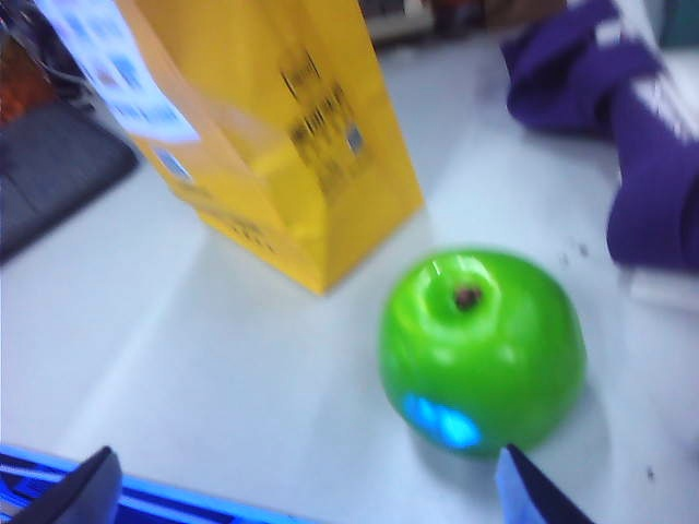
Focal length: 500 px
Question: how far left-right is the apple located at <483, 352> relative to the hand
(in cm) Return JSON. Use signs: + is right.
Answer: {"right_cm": 5.0}

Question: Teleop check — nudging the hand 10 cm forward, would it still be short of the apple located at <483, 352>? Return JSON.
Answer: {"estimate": false}

